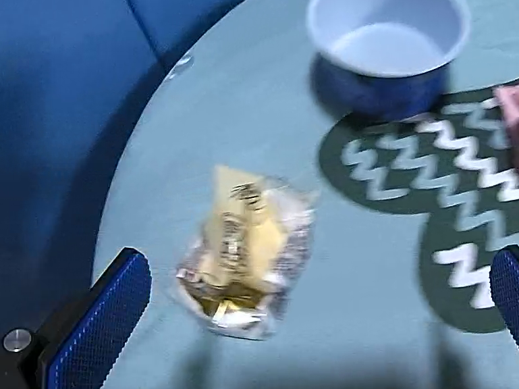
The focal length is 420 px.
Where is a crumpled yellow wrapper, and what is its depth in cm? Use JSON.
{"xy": [247, 254], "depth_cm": 17.8}
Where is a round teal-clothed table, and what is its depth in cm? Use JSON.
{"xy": [389, 382], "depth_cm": 16.5}
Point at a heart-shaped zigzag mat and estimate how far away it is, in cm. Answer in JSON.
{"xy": [456, 193], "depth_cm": 21.1}
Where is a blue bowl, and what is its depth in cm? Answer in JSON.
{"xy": [389, 36], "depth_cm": 25.8}
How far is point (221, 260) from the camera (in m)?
0.171
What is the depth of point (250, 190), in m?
0.187
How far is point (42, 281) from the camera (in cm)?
31.4
